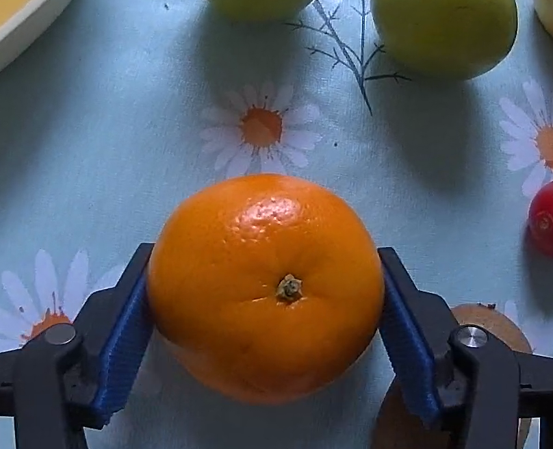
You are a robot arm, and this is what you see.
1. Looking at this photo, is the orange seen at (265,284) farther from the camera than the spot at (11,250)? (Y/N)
N
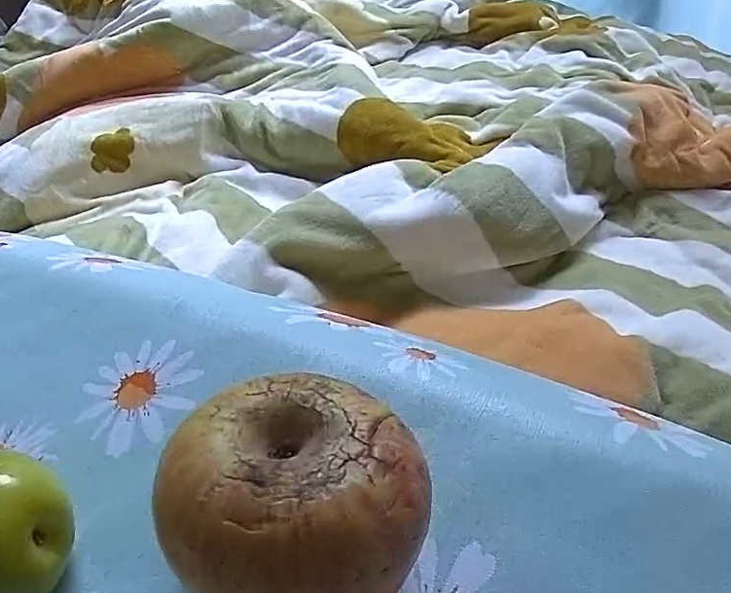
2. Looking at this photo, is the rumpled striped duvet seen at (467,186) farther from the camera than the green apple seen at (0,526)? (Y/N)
Y
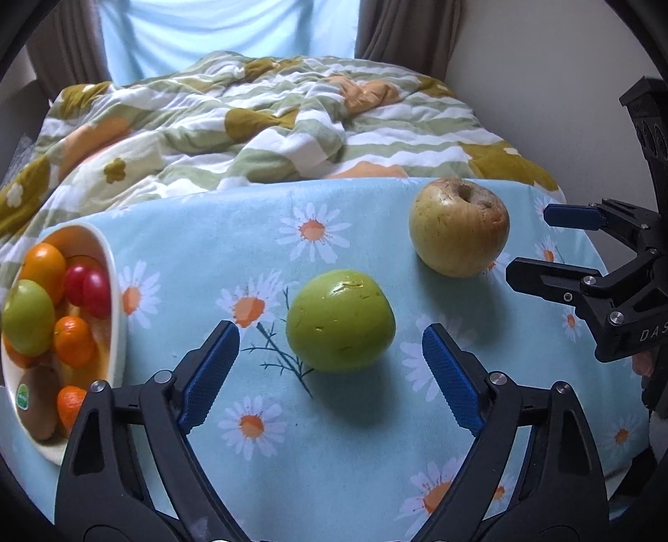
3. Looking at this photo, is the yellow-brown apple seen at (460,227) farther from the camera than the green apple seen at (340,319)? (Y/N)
Y
